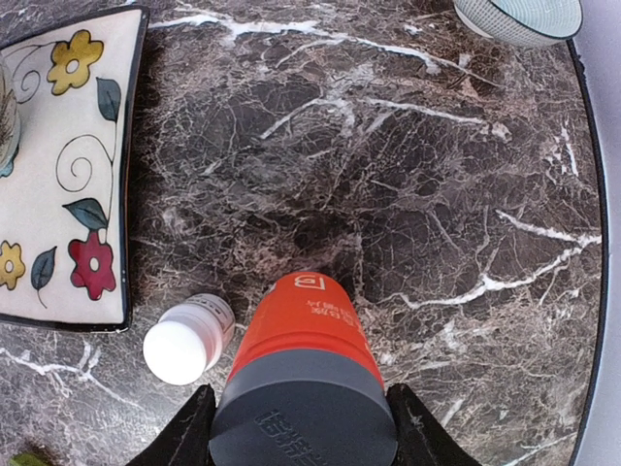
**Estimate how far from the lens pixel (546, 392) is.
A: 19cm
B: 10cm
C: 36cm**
A

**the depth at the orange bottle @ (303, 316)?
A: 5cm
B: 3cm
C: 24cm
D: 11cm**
D

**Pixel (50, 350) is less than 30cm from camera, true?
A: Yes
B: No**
A

